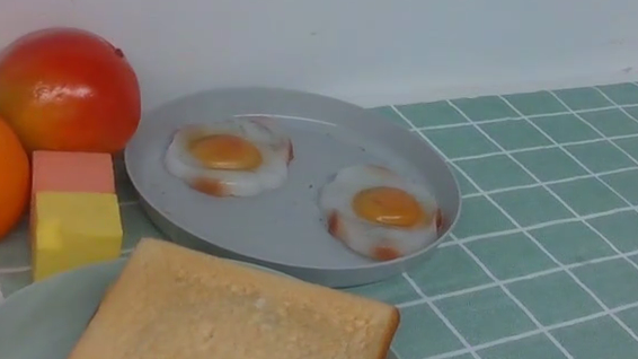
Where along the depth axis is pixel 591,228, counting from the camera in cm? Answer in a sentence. The depth is 59.4 centimeters.
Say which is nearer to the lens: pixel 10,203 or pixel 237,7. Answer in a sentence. Pixel 10,203 is in front.
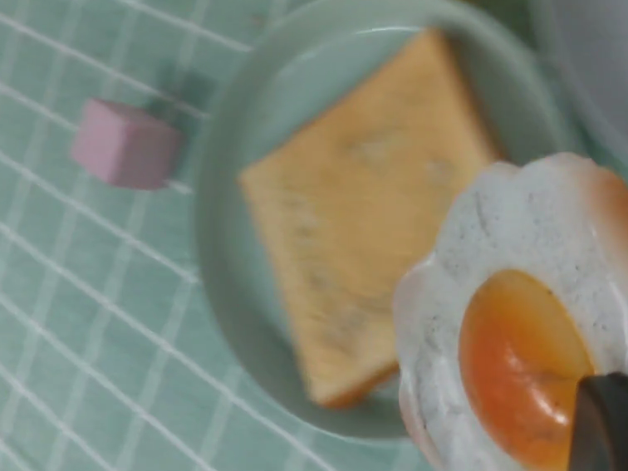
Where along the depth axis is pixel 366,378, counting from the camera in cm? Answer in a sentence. The depth is 29.2 centimeters.
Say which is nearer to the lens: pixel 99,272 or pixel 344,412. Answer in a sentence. Pixel 344,412 is in front.
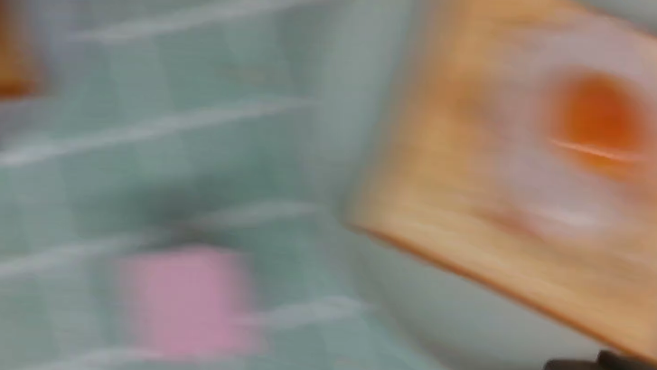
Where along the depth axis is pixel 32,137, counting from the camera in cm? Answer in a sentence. The depth is 31.0 centimeters.
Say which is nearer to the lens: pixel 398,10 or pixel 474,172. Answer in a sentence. Pixel 474,172 is in front.
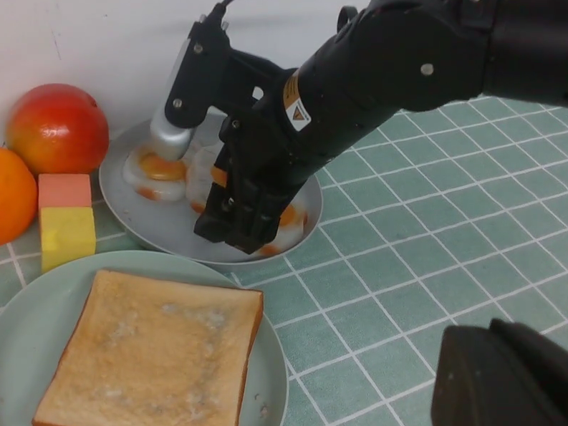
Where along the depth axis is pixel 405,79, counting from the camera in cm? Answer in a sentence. The depth is 32.8 centimeters.
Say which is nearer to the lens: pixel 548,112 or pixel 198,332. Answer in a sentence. Pixel 198,332 is in front.
